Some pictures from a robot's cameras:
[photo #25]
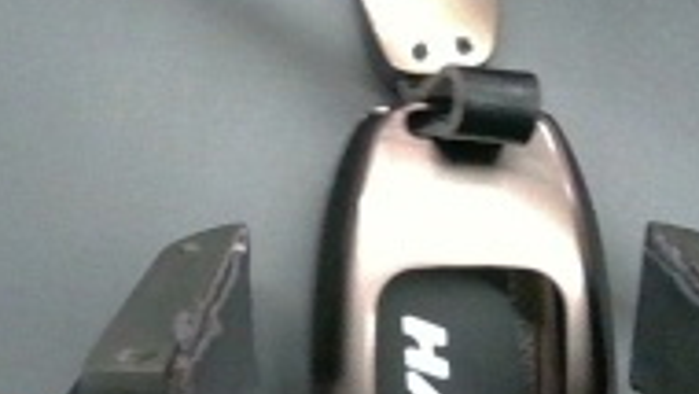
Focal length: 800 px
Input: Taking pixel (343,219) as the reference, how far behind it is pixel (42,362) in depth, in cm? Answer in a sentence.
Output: Pixel (42,362) is farther by 2.5 centimeters.
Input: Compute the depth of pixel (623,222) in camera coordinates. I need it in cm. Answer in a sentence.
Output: It's roughly 12.5 centimeters from the lens.
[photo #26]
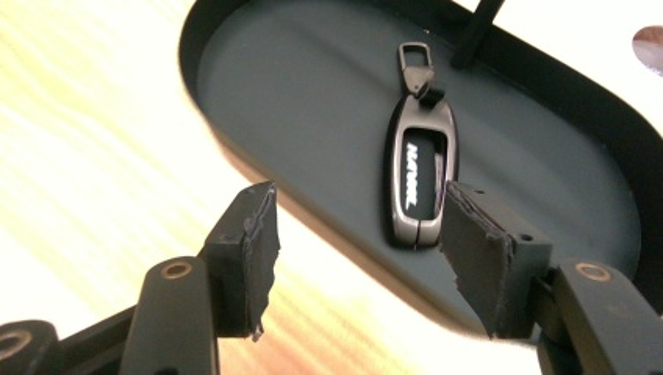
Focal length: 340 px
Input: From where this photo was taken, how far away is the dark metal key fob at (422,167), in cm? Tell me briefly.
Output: Approximately 19.1 centimeters.
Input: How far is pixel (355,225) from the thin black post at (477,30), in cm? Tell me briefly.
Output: 13.4 centimeters
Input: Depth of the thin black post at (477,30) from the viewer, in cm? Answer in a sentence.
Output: Its depth is about 19.7 centimeters.
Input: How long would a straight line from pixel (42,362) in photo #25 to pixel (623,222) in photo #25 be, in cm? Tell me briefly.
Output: Best guess: 9.2 centimeters.
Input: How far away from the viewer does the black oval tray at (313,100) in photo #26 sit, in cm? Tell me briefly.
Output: 21.7 centimeters or so.
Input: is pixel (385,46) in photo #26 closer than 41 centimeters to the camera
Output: Yep.
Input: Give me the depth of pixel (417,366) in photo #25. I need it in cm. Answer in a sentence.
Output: It's about 8.9 centimeters away.
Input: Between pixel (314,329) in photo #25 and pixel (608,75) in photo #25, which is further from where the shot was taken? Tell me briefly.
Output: Pixel (608,75) in photo #25.
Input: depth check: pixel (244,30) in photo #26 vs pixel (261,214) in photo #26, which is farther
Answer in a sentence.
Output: That would be pixel (244,30) in photo #26.
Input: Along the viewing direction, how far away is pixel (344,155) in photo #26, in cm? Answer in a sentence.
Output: Pixel (344,155) in photo #26 sits about 20.5 centimeters away.
